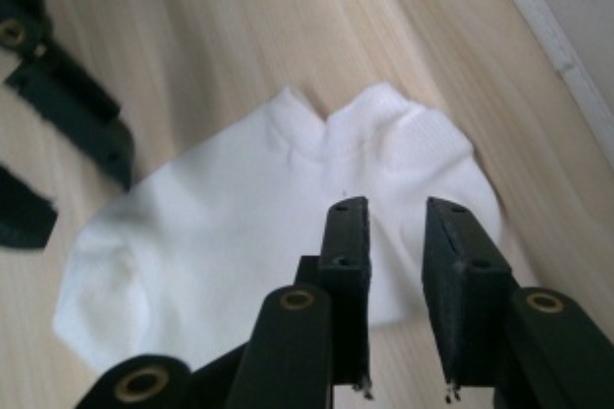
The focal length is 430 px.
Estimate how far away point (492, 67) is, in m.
0.153
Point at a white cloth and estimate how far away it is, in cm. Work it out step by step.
Location: (193, 244)
Endpoints: (65, 270), (480, 171)
Size in the image = √((480 − 65)² + (270 − 171)²) = 427 px
Real size ≈ 15.9 cm
Depth = focal length × real size ÷ size in the image = 430 × 15.9 ÷ 427 = 16.0 cm
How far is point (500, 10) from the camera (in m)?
0.156
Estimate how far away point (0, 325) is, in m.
0.163
